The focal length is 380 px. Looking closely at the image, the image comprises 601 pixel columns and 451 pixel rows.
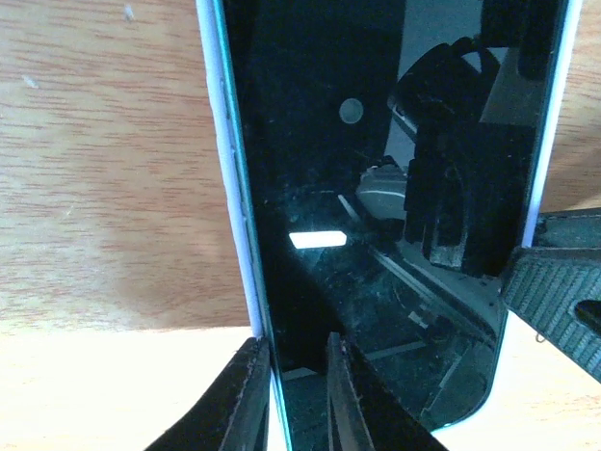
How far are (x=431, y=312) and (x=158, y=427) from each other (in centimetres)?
9.1

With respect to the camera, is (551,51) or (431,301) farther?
(431,301)

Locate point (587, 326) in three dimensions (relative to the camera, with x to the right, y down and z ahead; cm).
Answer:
(6.5, 2.3, 8.6)

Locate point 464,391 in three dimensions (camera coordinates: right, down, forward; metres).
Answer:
(0.053, 0.053, 0.120)

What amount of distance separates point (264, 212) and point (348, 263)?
2.5 centimetres

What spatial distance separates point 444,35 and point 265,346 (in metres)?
0.081

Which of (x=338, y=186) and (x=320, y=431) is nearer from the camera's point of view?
(x=338, y=186)

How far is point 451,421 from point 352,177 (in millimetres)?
95

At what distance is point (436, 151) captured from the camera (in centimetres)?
8.7

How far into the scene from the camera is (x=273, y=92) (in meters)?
0.077

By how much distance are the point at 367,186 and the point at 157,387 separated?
85mm

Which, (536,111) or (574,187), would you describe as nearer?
(536,111)

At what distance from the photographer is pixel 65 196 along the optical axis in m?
0.082

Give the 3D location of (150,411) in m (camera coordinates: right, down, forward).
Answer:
(-0.046, 0.057, 0.114)

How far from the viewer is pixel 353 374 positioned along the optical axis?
2.84 inches

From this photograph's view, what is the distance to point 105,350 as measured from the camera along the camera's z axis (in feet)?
0.333

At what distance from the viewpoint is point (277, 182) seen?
8.4cm

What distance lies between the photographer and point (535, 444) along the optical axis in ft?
0.555

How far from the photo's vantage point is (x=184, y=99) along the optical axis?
0.079 m

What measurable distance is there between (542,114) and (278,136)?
0.061 meters

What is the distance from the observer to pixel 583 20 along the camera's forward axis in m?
0.090
